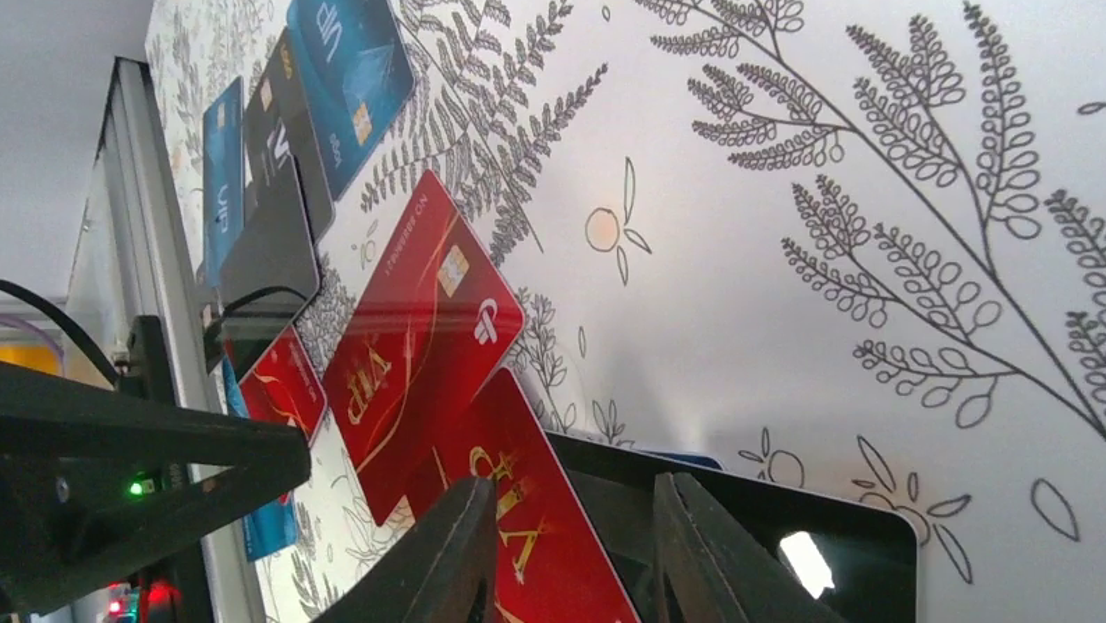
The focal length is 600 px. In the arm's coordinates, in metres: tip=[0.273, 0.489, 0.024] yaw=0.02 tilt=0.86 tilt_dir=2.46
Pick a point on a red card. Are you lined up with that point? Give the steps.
Red card: pixel (435, 326)
Spot straight below the gripper: (632, 491)
Error right in the picture ~ -0.060 m
Error up in the picture ~ 0.029 m
Picture right, in the arm's axes = (cos(yaw), sin(yaw)) = (cos(0.02), sin(0.02)) = (1.000, 0.020)
Picture up, in the arm's axes = (-sin(yaw), cos(yaw)) = (-0.020, 1.000)
Move = error right * picture right + error up * picture up = -0.060 * (1.000, 0.020) + 0.029 * (-0.020, 1.000) = (-0.061, 0.028) m
New position = tip + move = (0.273, 0.489) + (-0.061, 0.028) = (0.212, 0.517) m
Length of the move = sqrt((-0.061)**2 + 0.028**2) = 0.067 m
Lined up (within 0.02 m)? 0.067 >= 0.02, so no
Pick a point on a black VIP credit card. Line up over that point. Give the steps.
Black VIP credit card: pixel (279, 134)
Spot straight below the gripper: (632, 491)
Error right in the picture ~ -0.160 m
Error up in the picture ~ 0.102 m
Picture right, in the arm's axes = (cos(yaw), sin(yaw)) = (cos(0.02), sin(0.02)) = (1.000, 0.020)
Picture up, in the arm's axes = (-sin(yaw), cos(yaw)) = (-0.020, 1.000)
Move = error right * picture right + error up * picture up = -0.160 * (1.000, 0.020) + 0.102 * (-0.020, 1.000) = (-0.162, 0.099) m
New position = tip + move = (0.273, 0.489) + (-0.162, 0.099) = (0.111, 0.588) m
Length of the move = sqrt((-0.162)**2 + 0.099**2) = 0.190 m
Lined up before the move (within 0.02 m)? 0.190 >= 0.02, so no
